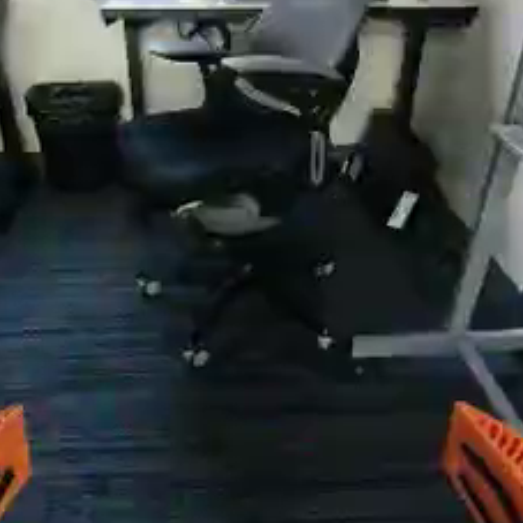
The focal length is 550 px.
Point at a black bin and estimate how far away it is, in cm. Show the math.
Location: (77, 116)
Edges: (74, 81), (74, 190)
Size in pixels = 190 - 81 = 109 px
Real size ~ 44.0 cm
Depth = focal length * real size / size in pixels = 550 * 44.0 / 109 = 222.0 cm
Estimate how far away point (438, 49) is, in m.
2.108
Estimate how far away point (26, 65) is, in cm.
229.9
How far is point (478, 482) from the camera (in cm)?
15.5
